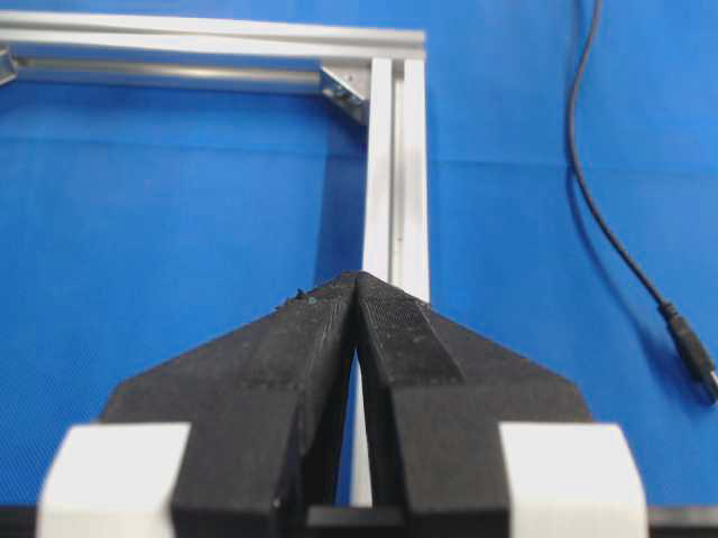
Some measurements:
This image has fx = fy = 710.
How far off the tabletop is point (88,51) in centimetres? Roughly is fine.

Around 2 cm.

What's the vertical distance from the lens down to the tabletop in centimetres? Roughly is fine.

Around 29 cm.

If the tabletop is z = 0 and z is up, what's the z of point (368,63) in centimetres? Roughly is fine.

Around 2 cm.

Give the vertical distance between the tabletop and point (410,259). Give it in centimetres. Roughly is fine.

Around 2 cm.

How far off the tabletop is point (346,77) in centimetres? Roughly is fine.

Around 2 cm.

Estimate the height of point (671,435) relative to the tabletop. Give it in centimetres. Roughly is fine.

Around 0 cm.

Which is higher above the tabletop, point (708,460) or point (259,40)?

Point (259,40).

